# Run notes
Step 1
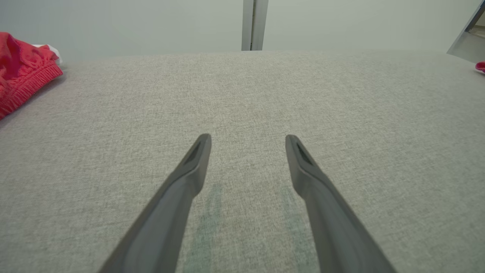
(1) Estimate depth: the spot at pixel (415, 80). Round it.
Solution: About 27 centimeters.
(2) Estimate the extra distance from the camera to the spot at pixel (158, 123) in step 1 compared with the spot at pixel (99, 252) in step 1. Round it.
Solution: About 7 centimeters.
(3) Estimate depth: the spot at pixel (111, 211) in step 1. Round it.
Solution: About 11 centimeters.
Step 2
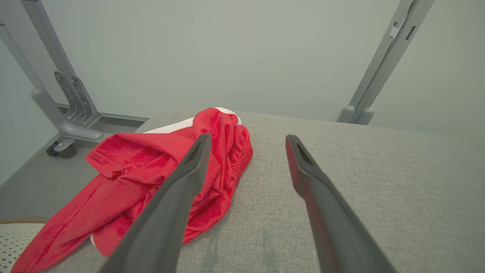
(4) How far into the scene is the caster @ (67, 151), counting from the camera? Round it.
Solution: About 67 centimeters.
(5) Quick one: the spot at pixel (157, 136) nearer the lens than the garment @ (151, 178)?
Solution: No.
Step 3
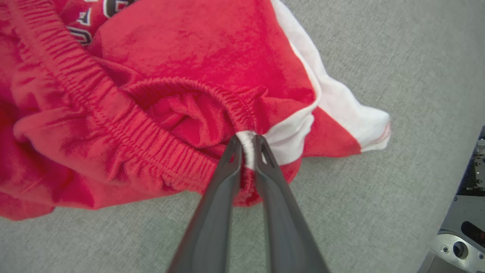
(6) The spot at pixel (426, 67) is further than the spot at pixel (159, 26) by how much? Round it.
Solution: About 3 centimeters.
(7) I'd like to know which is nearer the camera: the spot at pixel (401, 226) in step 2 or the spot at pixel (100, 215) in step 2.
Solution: The spot at pixel (100, 215) in step 2.
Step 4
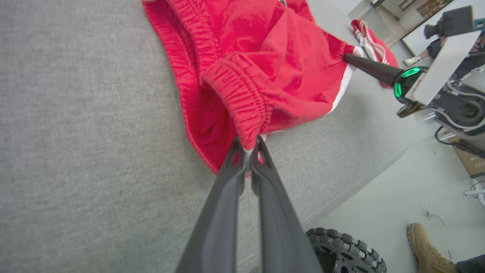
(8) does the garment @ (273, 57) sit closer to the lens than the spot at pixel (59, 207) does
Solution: No.
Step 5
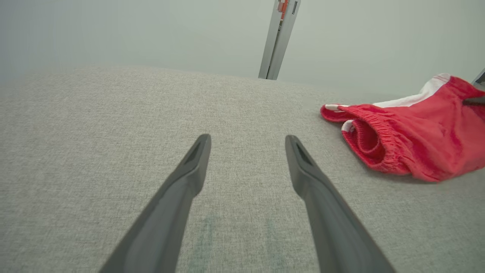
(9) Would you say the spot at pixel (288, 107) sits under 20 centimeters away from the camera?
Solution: No.
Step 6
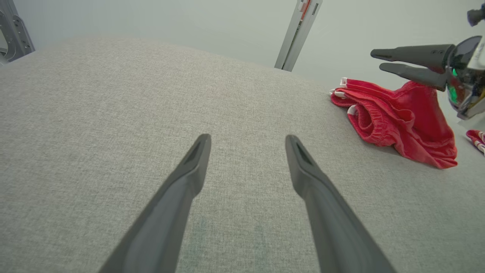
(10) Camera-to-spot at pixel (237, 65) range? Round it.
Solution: About 38 centimeters.
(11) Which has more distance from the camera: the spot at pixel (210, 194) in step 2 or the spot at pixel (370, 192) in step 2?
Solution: The spot at pixel (370, 192) in step 2.
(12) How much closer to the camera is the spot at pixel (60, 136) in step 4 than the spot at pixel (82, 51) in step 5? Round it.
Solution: 49 centimeters.
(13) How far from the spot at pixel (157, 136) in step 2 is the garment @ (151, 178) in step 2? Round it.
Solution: About 5 centimeters.
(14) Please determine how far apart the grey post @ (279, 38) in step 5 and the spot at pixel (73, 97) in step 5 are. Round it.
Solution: About 59 centimeters.
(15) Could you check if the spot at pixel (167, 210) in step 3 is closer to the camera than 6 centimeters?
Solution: No.
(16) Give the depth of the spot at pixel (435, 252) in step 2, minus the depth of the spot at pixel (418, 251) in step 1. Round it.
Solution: 7 centimeters.
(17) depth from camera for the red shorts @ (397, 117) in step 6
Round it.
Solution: About 26 centimeters.
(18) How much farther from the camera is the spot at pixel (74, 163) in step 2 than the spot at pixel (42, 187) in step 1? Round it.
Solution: 55 centimeters.
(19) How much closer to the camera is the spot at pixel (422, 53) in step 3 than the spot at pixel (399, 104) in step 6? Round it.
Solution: 14 centimeters.
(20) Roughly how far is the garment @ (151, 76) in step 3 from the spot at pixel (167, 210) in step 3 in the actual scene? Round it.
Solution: About 8 centimeters.
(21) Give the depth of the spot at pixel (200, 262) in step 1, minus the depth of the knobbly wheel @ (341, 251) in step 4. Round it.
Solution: -30 centimeters.
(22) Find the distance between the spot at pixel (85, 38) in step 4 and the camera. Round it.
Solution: About 13 centimeters.
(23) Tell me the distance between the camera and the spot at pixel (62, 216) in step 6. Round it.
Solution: About 13 centimeters.
